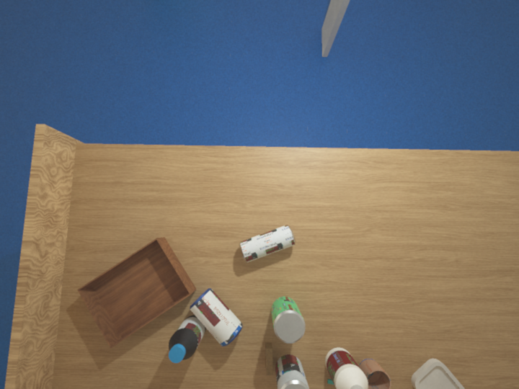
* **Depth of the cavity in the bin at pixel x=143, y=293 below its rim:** 0.05 meters
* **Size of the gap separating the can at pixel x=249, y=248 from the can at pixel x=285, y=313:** 0.11 meters
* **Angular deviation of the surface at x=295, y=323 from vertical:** 90 degrees
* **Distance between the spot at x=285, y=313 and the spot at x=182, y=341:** 0.22 meters
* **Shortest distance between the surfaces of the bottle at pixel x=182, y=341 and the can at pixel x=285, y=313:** 0.17 meters
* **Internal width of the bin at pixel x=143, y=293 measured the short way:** 0.15 meters
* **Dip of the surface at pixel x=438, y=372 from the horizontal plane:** 1 degree
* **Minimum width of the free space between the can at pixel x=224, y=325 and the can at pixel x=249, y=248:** 0.10 meters
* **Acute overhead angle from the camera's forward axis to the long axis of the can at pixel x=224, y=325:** 44 degrees
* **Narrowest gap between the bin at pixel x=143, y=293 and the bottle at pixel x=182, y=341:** 0.05 meters
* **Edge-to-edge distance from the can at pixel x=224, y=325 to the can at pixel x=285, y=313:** 0.07 meters
